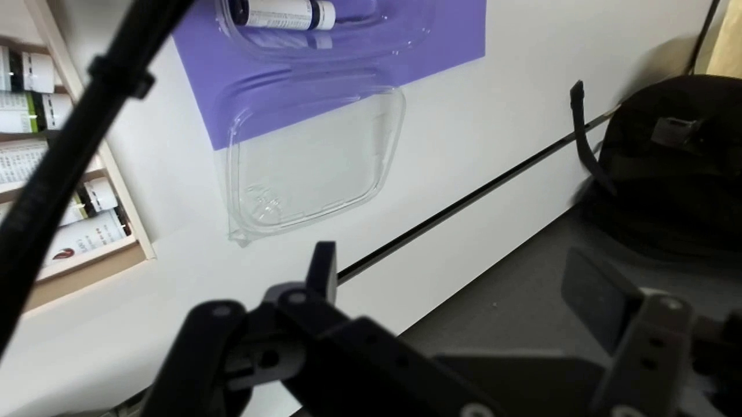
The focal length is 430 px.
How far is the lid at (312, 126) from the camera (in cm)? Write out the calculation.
Physical span ~ 14.6 cm
Edge pixels: (306, 72), (323, 218)
Apparent span = sqrt((323 - 306)**2 + (218 - 72)**2) = 147 px
Depth = focal length * physical span / apparent span = 430 * 14.6 / 147 = 42.7 cm
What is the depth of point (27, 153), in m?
0.253
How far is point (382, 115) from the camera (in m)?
0.435
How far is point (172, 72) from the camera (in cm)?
30.0
